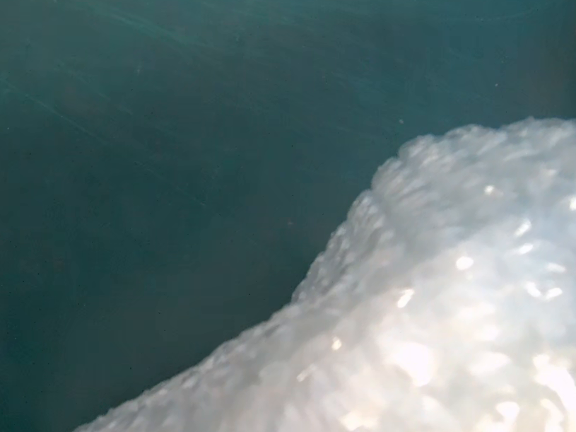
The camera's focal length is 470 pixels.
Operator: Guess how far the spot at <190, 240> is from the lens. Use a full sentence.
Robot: In camera coordinates, the spot at <190, 240> has a depth of 13.2 cm.
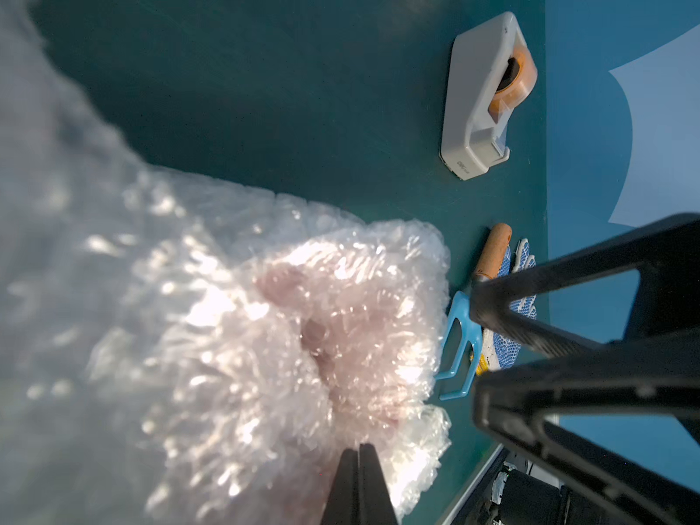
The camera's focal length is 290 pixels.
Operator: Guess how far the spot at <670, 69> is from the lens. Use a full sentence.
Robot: In camera coordinates, the spot at <670, 69> has a depth of 37.1 cm.
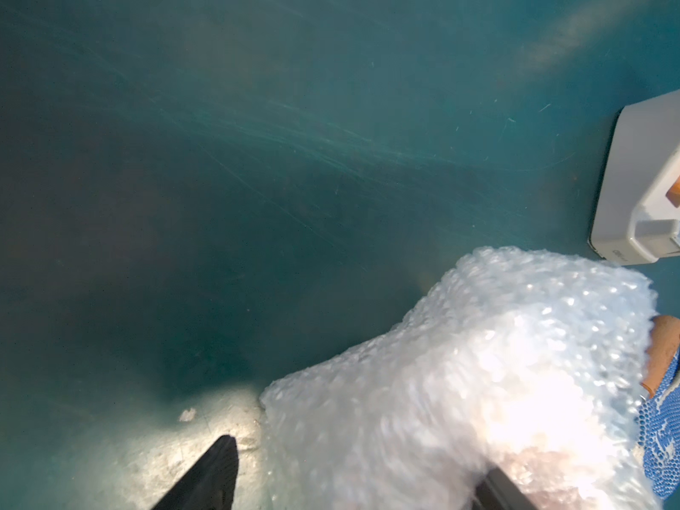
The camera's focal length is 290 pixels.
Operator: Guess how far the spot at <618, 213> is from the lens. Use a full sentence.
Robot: In camera coordinates, the spot at <618, 213> has a depth of 20.4 cm.
